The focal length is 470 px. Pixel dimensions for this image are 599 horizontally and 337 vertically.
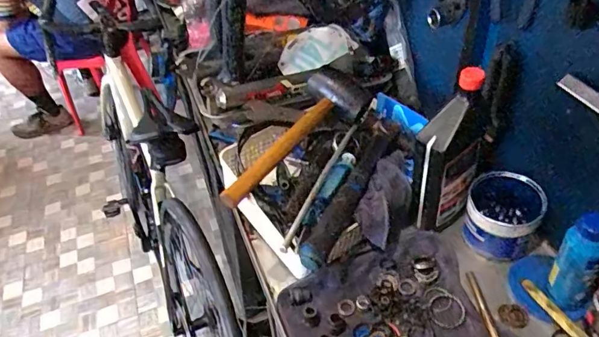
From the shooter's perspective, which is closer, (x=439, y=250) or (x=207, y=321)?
(x=439, y=250)

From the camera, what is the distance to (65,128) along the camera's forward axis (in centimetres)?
238.8

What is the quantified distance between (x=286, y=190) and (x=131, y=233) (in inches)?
53.43

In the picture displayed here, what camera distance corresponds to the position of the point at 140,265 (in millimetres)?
1752

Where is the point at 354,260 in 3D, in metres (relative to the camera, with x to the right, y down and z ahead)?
(0.082, 0.138, 0.700)

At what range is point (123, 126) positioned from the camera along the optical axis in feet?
5.159

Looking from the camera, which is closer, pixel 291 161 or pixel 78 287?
pixel 291 161

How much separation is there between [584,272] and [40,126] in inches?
98.97

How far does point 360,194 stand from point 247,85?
1.014 feet

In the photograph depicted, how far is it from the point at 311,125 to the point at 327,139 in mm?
49

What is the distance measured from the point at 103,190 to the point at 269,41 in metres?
1.300

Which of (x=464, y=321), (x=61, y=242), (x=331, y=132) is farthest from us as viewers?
(x=61, y=242)

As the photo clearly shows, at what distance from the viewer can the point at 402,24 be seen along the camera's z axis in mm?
899

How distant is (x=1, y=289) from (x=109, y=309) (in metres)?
0.435

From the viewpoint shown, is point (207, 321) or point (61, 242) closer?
point (207, 321)

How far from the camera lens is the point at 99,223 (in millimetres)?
1938

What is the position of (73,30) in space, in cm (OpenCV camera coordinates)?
(-75.5, -46.3, 156.1)

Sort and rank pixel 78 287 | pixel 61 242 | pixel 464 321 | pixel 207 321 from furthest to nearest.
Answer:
pixel 61 242 → pixel 78 287 → pixel 207 321 → pixel 464 321

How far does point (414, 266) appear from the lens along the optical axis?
0.687 m

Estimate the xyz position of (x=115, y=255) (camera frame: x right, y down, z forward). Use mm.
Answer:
(-712, 337, 1804)

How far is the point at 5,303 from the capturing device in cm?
169.8

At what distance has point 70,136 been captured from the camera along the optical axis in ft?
7.802

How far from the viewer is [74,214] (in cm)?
197.4
